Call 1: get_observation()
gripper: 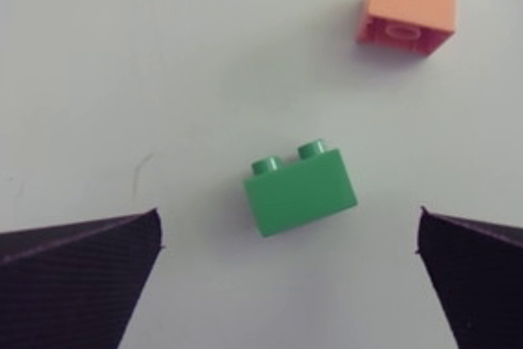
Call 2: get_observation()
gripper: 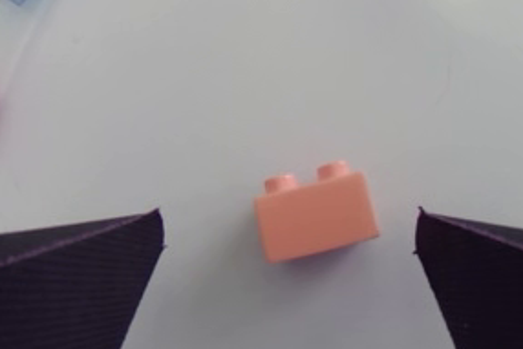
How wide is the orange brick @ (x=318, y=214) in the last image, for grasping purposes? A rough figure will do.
About 2 cm
